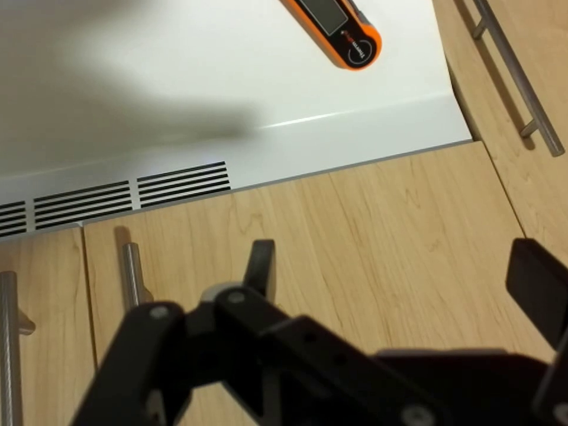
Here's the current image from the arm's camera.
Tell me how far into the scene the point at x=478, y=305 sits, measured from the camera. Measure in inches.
about 14.0 in
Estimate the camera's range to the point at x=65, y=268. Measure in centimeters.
about 36.3 cm
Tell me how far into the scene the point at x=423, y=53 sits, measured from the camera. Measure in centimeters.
about 39.9 cm
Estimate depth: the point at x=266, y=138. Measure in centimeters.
about 41.7 cm
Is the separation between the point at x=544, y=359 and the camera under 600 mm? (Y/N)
Y
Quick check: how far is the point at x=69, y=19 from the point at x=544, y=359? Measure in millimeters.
about 444 mm
